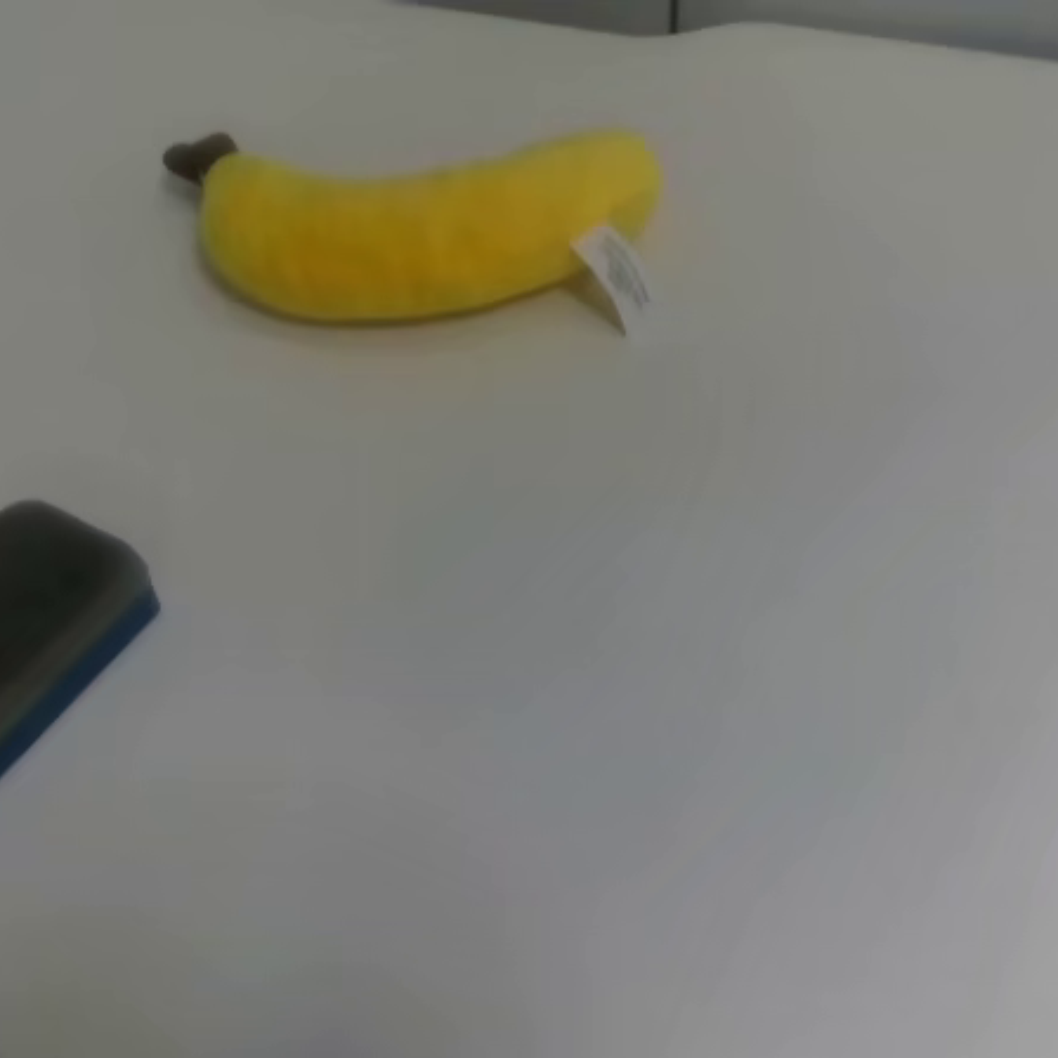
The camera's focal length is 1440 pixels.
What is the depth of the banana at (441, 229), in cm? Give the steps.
Actual span ≈ 15.2 cm
Endpoints: (202, 244), (650, 217)
Span in pixels = √((650 − 202)² + (244 − 217)²) = 449 px
Distance from the camera = focal length × actual span ÷ span in pixels = 1440 × 15.2 ÷ 449 = 48.7 cm
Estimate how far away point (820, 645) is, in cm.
42.3
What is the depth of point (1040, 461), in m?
0.463
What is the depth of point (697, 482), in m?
0.458
